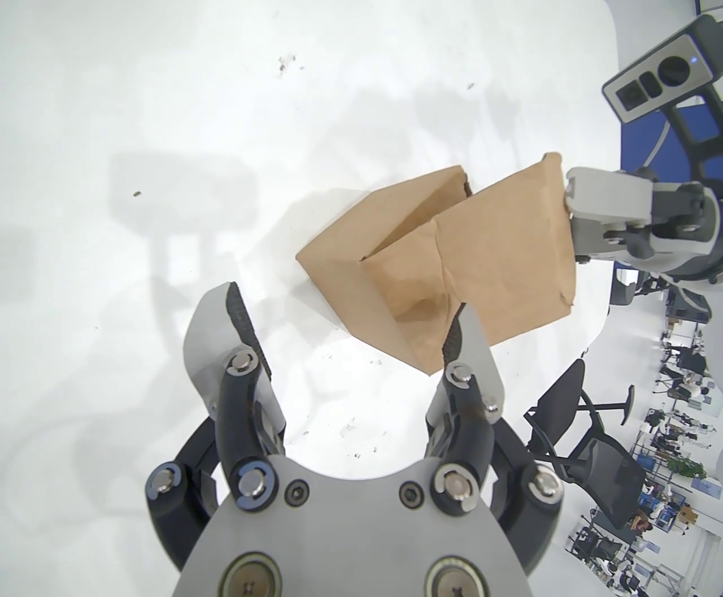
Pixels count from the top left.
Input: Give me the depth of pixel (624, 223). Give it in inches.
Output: 5.0 inches.
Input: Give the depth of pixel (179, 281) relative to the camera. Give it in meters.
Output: 0.146 meters.
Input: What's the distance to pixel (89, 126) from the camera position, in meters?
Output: 0.114 meters.
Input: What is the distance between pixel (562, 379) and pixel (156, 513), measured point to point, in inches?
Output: 64.2 inches.
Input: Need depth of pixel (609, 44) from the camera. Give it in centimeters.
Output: 36.3 centimeters.
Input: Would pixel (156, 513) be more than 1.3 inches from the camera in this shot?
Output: Yep.
